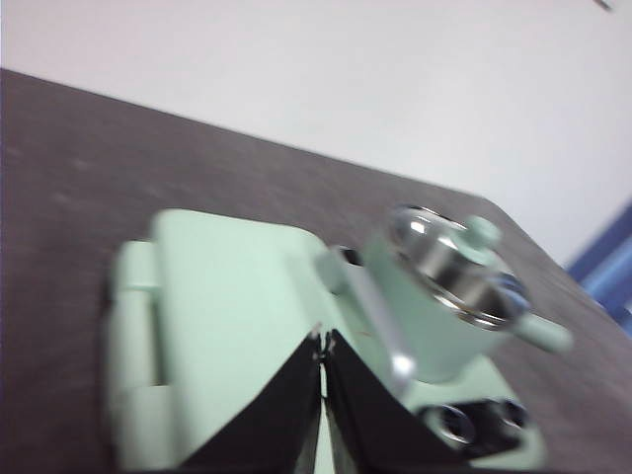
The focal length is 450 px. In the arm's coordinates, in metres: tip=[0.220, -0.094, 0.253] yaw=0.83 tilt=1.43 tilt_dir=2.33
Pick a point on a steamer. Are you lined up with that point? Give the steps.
Steamer: pixel (425, 316)
Where the gripper would land if lowered vertically: below the picture
Gap right in the picture ≈ 0.138 m
Gap up in the picture ≈ 0.195 m
Picture right, in the arm's axes = (cos(yaw), sin(yaw)) = (cos(0.83), sin(0.83)) = (0.675, 0.738)
Picture up, in the arm's axes = (-sin(yaw), cos(yaw)) = (-0.738, 0.675)
Move = gap right * picture right + gap up * picture up = 0.138 * (0.675, 0.738) + 0.195 * (-0.738, 0.675) = (-0.051, 0.233) m
New position = tip + move = (0.220, -0.094) + (-0.051, 0.233) = (0.169, 0.139) m
Length of the move = sqrt((-0.051)^2 + 0.233^2) = 0.239 m
Lined up (within 0.02 m)? 0.239 >= 0.02, so no
